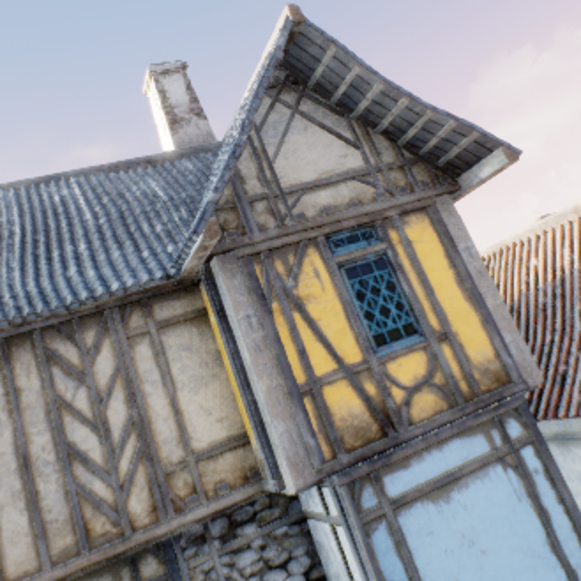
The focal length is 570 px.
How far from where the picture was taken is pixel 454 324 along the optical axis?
28.3 feet

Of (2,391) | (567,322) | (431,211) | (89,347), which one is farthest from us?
(567,322)

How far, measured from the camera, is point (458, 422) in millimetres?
8074

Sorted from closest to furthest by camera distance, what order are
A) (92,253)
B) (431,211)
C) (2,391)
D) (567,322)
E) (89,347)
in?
(2,391)
(89,347)
(92,253)
(431,211)
(567,322)

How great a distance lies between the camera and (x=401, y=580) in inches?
289

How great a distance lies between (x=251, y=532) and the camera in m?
8.36

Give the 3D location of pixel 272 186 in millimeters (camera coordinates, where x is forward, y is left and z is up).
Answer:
(8169, 277, 1549)

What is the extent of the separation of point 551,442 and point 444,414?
3.91 m

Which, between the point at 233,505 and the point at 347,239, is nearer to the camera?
the point at 233,505

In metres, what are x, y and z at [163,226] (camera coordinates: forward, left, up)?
(9.00, 2.09, 1.05)

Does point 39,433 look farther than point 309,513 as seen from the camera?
No

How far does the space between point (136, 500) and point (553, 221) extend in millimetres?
9211

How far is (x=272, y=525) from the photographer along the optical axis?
27.8 ft

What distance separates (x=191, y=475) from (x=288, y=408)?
1.57 m

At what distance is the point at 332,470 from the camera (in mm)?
7390

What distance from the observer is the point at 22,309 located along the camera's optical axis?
7.02 meters

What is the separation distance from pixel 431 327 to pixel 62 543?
5.49 m

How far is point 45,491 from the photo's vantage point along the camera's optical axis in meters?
7.04

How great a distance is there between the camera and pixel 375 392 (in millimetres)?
7923

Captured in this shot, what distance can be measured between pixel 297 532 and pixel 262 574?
709 millimetres

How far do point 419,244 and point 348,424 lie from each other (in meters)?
2.89

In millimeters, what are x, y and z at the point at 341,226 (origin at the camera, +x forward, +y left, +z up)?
(8354, -713, 968)
